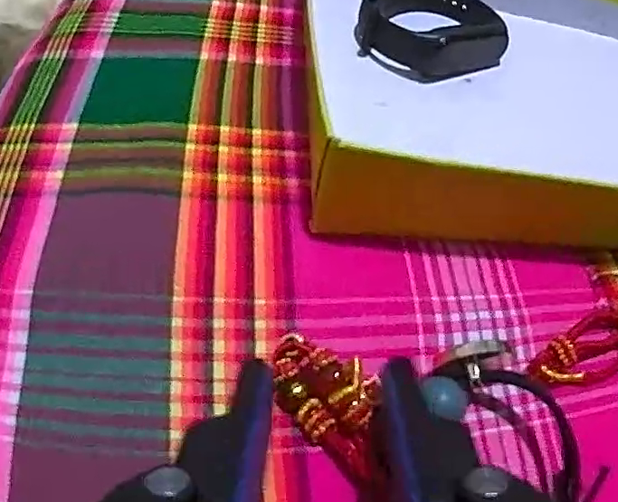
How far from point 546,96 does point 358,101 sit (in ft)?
0.28

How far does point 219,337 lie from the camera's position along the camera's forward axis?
0.437ft

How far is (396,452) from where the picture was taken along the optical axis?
0.296 ft

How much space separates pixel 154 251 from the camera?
144mm

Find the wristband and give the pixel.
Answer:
(430, 30)

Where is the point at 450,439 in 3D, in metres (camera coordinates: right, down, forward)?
(0.024, 0.032, 0.090)

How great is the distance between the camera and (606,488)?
0.12 m

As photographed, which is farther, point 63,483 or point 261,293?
point 261,293

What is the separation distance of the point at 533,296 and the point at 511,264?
1.2cm

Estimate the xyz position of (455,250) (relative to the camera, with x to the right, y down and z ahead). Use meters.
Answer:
(0.043, 0.000, 0.159)

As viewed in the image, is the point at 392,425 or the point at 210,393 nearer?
the point at 392,425

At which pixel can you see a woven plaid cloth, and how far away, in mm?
[115,189], 153 mm

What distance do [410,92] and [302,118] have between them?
44 millimetres

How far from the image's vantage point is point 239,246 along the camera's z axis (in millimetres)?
149

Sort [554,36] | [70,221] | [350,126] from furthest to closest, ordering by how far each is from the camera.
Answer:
[554,36] → [350,126] → [70,221]

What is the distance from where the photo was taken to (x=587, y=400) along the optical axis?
13.6 centimetres

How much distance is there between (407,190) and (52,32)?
0.518 feet

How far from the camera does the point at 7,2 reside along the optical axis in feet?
1.10

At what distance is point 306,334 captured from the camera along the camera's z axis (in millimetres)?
137
